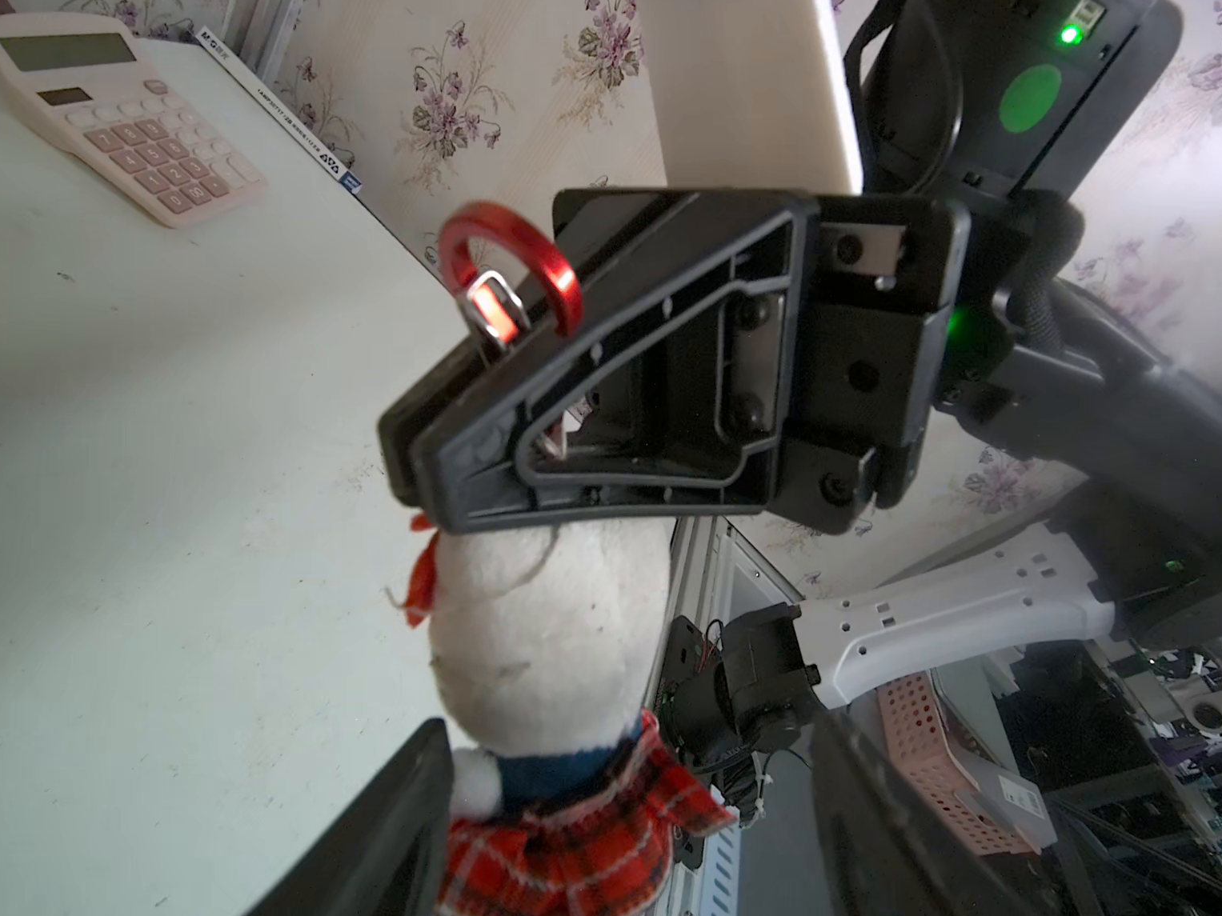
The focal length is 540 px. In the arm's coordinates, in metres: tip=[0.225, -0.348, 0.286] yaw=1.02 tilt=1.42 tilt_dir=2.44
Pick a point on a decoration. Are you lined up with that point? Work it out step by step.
Decoration: pixel (546, 633)
Spot straight below the gripper: (602, 757)
Error right in the picture ≈ -0.024 m
Error up in the picture ≈ 0.008 m
Picture right, in the arm's axes = (cos(yaw), sin(yaw)) = (cos(1.02), sin(1.02)) = (0.523, 0.852)
Picture up, in the arm's axes = (-sin(yaw), cos(yaw)) = (-0.852, 0.523)
Move = error right × picture right + error up × picture up = -0.024 × (0.523, 0.852) + 0.008 × (-0.852, 0.523) = (-0.019, -0.016) m
New position = tip + move = (0.225, -0.348) + (-0.019, -0.016) = (0.206, -0.364) m
Distance to move = √((-0.019)² + (-0.016)²) = 0.025 m
Lined up (within 0.02 m)? 0.025 ≥ 0.02, so no
